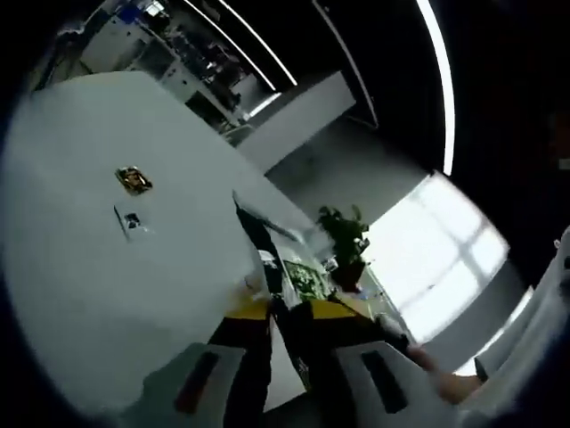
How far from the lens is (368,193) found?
269.0cm

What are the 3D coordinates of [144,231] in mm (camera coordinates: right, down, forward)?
(-211, 26, 216)

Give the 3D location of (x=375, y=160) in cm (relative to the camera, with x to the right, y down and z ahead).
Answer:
(145.4, -90.5, 285.5)

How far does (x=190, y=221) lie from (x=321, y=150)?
3.545m

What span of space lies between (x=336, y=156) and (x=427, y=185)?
1716 millimetres

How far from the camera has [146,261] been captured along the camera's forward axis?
0.624ft

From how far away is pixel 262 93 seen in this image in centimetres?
438.4

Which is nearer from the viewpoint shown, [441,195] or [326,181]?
[441,195]

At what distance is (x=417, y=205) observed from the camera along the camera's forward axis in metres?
2.218

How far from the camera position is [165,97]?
59.9cm

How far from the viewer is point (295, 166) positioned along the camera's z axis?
3.708 m

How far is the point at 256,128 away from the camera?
104.40 inches

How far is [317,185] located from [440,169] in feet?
7.039

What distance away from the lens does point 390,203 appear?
245.0 cm

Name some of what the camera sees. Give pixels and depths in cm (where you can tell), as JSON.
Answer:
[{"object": "thin edge-on sheet", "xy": [267, 259]}, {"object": "potted plant", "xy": [346, 242], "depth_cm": 97.9}]

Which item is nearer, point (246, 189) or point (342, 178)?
point (246, 189)

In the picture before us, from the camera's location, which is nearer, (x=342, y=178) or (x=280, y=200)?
(x=280, y=200)

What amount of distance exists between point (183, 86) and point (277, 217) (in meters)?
1.978
